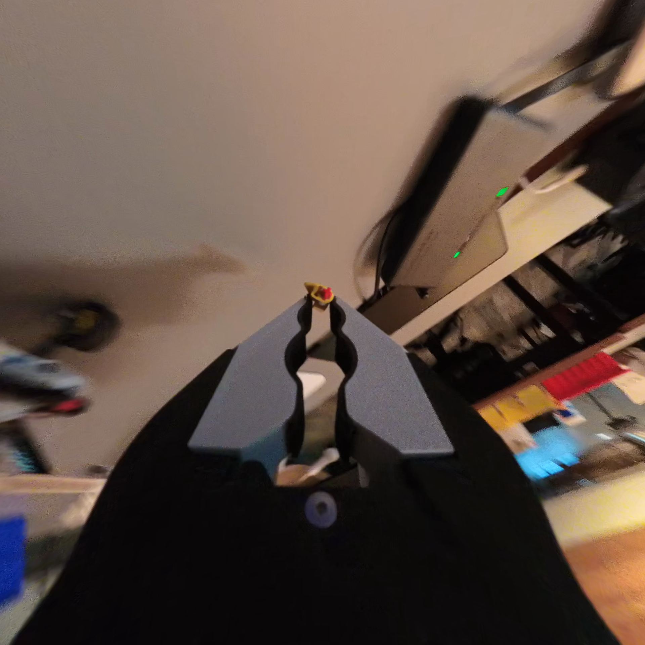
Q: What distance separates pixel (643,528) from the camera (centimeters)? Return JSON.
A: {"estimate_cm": 426.2}
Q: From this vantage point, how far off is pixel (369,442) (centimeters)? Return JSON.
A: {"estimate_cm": 6.8}
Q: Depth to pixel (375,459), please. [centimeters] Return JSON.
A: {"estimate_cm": 6.9}
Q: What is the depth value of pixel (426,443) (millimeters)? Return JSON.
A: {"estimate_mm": 65}
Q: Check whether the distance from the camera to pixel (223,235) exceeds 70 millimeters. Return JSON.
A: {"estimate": true}
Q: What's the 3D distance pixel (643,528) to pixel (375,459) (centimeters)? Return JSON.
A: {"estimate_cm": 730.1}
